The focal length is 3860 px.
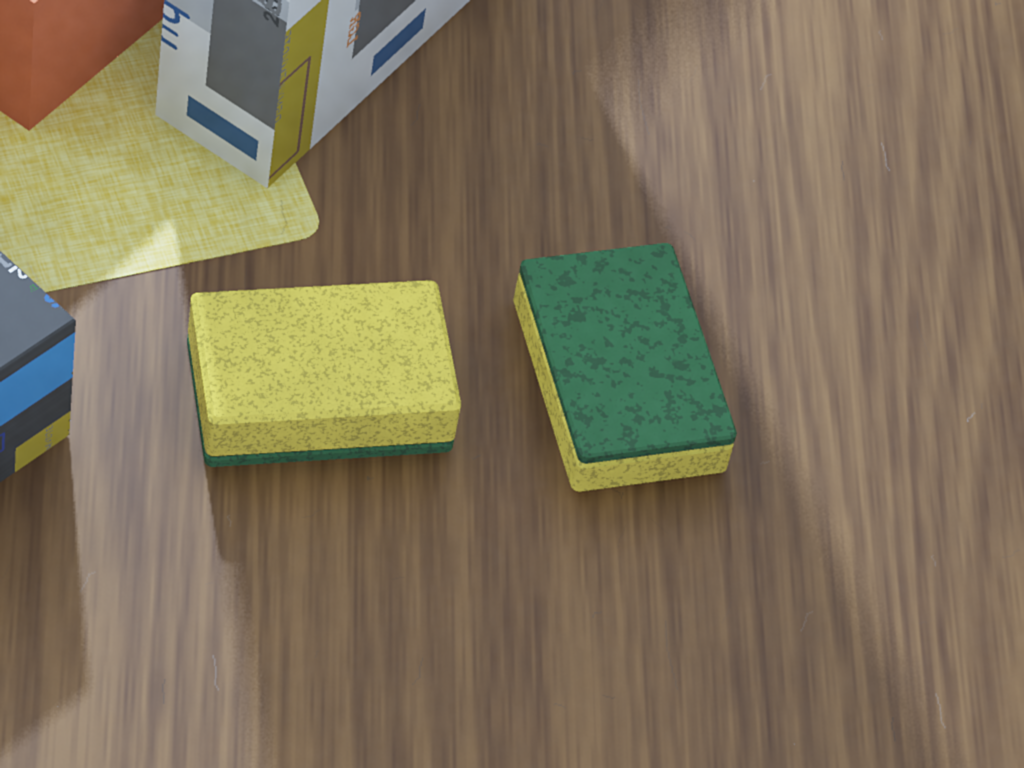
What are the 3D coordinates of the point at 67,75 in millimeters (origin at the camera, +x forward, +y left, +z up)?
(1529, 176, 122)

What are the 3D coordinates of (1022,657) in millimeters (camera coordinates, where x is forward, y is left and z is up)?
(1437, -190, -102)

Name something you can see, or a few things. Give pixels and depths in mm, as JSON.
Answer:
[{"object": "sponge", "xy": [322, 373], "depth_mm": 1438}]

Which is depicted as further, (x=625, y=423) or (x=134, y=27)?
(x=134, y=27)

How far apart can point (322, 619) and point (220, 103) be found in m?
0.22

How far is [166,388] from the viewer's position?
1.46m

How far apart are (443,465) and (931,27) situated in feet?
1.05

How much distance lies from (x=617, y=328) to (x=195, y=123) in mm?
192

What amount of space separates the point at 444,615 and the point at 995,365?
25.6cm

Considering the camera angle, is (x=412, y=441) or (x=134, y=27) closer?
(x=412, y=441)

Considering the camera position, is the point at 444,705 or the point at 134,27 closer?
the point at 444,705

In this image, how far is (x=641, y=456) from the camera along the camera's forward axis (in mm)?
1446

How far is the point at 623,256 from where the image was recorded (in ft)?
4.91

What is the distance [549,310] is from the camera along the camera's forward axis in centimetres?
147.6

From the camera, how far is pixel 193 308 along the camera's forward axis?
145.1 cm

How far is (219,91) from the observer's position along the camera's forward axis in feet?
4.93

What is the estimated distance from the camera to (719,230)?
1543mm

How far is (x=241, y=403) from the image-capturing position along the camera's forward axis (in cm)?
142.5
